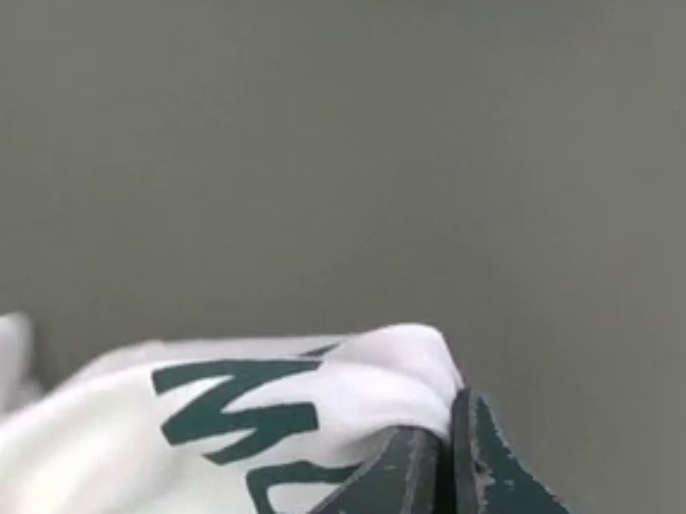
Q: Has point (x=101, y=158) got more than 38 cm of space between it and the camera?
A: yes
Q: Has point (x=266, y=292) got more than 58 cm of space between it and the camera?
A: no
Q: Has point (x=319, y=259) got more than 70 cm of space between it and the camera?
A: no
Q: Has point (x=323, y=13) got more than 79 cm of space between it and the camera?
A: no
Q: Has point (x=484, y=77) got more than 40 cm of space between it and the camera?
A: yes
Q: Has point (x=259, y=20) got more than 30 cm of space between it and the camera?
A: yes
